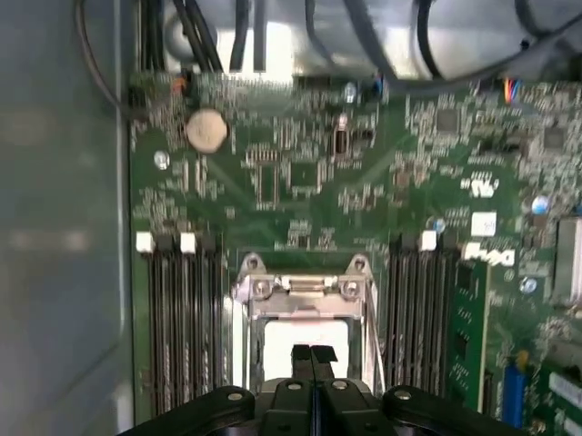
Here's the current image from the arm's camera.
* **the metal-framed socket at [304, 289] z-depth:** 18.7cm
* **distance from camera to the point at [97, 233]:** 15.9cm
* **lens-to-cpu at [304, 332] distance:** 18.6cm
